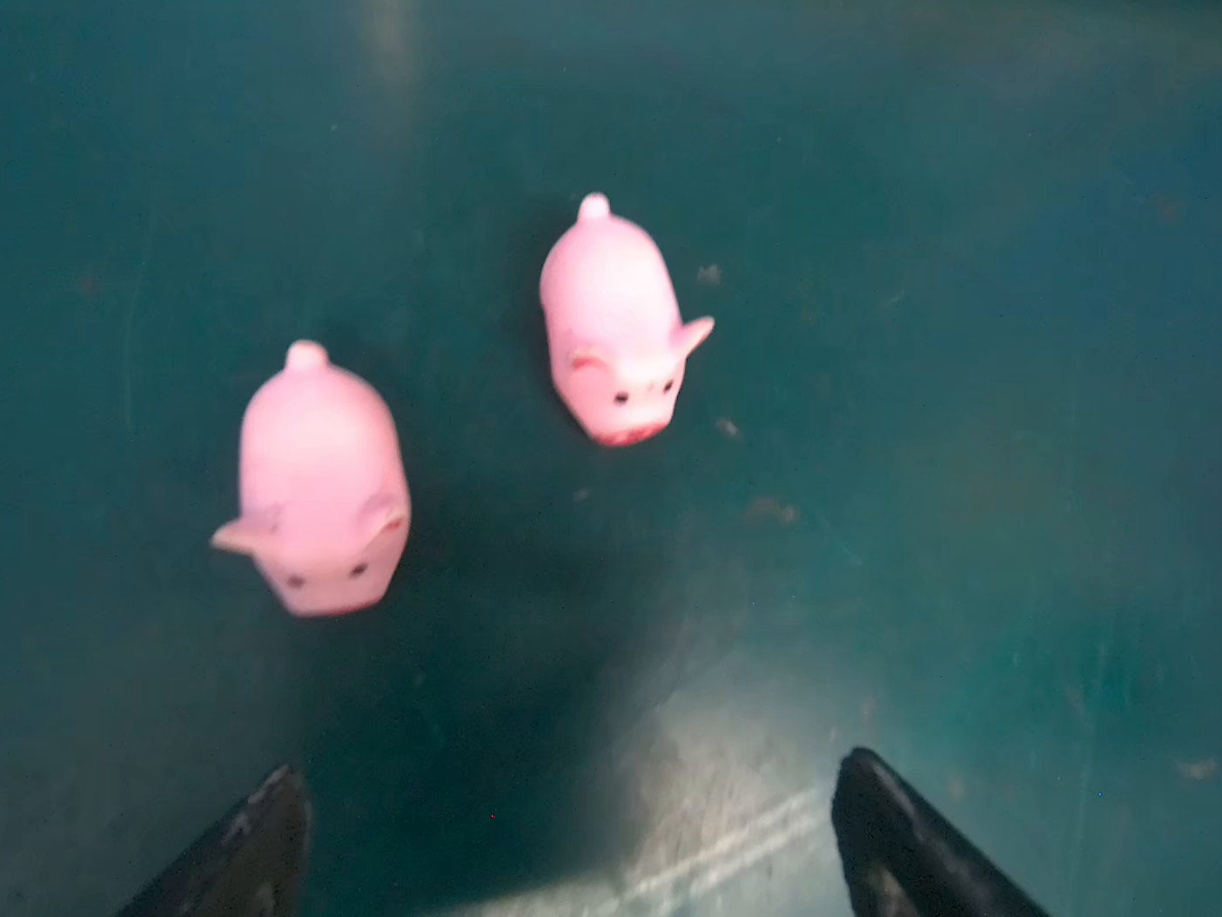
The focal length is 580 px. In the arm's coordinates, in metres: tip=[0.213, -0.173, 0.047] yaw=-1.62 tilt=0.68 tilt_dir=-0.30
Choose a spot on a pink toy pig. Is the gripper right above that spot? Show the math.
Pink toy pig: pixel (621, 341)
Where the gripper would land: (526, 721)
Error right in the image ≈ 0.015 m
Error up in the image ≈ 0.076 m
Image right, in the arm's axes = (cos(yaw), sin(yaw)) = (cos(-1.62), sin(-1.62)) = (-0.049, -0.999)
Image up, in the arm's axes = (-sin(yaw), cos(yaw)) = (0.999, -0.049)
Move = error right · image right + error up · image up = 0.015 · (-0.049, -0.999) + 0.076 · (0.999, -0.049) = (0.075, -0.019) m
Target = tip + move = (0.213, -0.173) + (0.075, -0.019) = (0.288, -0.192) m
Length of the move = √(0.075² + (-0.019)²) = 0.077 m
Lined up (within 0.02 m)? 0.077 ≥ 0.02, so no
